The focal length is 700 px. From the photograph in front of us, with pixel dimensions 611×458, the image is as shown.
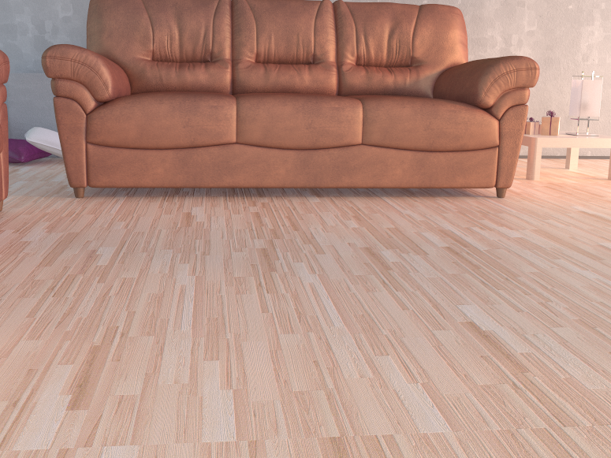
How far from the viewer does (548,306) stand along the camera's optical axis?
170cm

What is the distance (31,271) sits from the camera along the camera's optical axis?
74.4 inches

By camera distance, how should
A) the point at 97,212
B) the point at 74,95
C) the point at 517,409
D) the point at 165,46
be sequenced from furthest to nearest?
the point at 165,46 > the point at 74,95 > the point at 97,212 > the point at 517,409

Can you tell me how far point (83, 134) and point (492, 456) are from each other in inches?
94.0

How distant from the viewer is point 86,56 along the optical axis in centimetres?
288

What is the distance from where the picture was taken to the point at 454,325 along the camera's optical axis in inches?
61.0

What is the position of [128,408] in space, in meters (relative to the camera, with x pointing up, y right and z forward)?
(-0.29, -0.28, 1.13)

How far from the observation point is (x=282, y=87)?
358 centimetres

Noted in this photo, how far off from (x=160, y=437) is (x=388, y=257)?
1.21m

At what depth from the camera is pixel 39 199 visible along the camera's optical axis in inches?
117

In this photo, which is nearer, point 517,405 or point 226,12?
point 517,405

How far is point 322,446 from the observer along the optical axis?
1032 mm

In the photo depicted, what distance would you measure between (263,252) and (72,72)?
1324mm

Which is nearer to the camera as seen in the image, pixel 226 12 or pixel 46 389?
pixel 46 389

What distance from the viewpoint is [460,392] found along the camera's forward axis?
122 centimetres

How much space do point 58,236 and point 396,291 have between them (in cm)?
118

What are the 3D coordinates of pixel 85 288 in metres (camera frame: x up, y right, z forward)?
(-0.15, -0.55, 1.76)

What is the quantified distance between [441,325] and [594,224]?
4.72ft

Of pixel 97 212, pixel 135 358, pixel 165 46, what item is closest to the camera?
pixel 135 358

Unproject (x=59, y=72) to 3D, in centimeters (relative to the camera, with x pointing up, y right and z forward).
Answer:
(65, -102, 287)

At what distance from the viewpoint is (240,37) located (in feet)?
11.9

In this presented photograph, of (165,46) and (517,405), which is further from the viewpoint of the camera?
(165,46)

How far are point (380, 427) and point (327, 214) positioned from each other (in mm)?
1727
